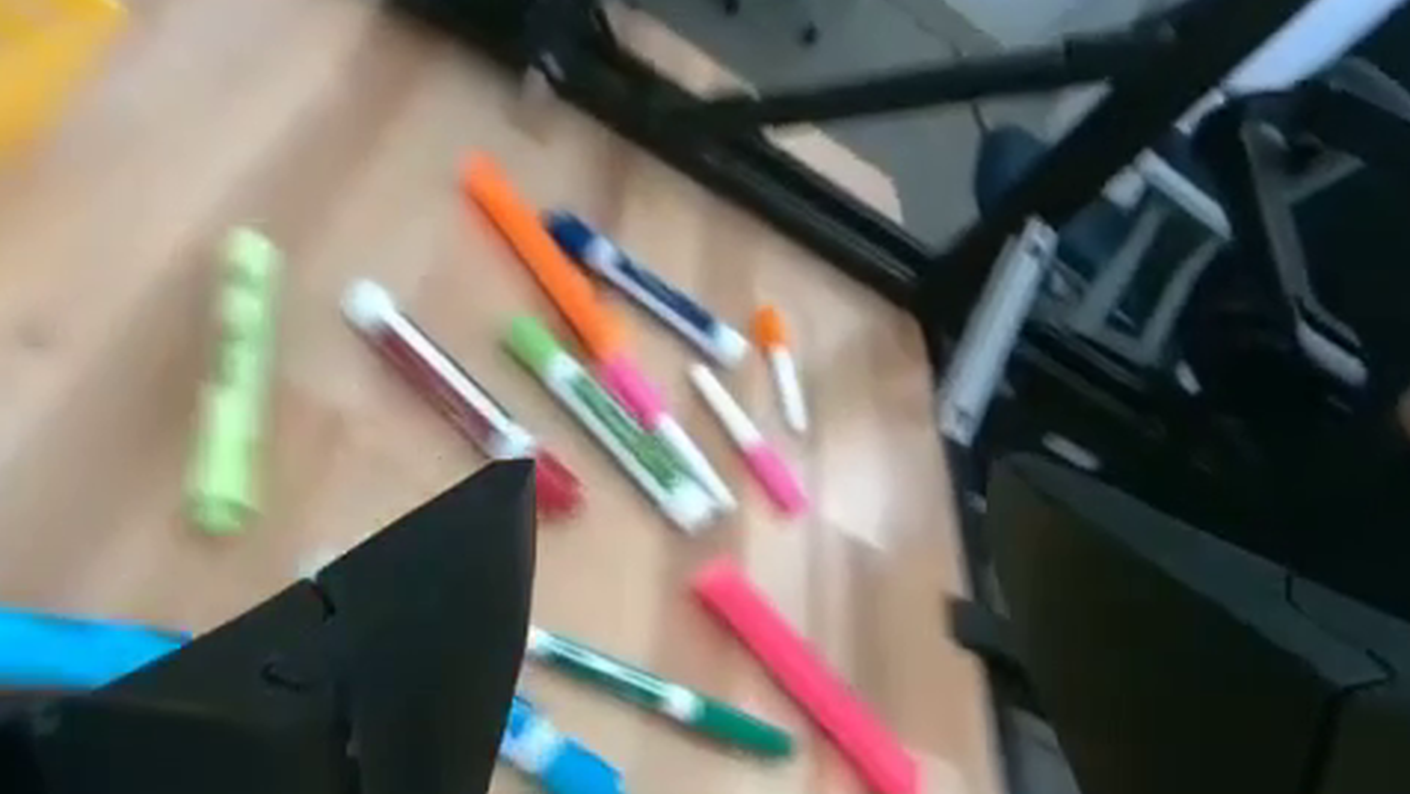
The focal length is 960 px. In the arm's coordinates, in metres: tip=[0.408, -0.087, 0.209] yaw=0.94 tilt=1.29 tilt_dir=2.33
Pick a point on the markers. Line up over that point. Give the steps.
Markers: pixel (590, 374)
Spot straight below the gripper: below the picture
Gap right in the picture: about 0.064 m
Gap up in the picture: about 0.262 m
Picture right, in the arm's axes = (cos(yaw), sin(yaw)) = (cos(0.94), sin(0.94)) = (0.590, 0.808)
Picture up, in the arm's axes = (-sin(yaw), cos(yaw)) = (-0.808, 0.590)
Move = gap right * picture right + gap up * picture up = 0.064 * (0.590, 0.808) + 0.262 * (-0.808, 0.590) = (-0.174, 0.206) m
Target = tip + move = (0.408, -0.087) + (-0.174, 0.206) = (0.234, 0.119) m
Length of the move = sqrt((-0.174)^2 + 0.206^2) = 0.270 m
Lined up before the move (within 0.02 m)? 0.270 >= 0.02, so no
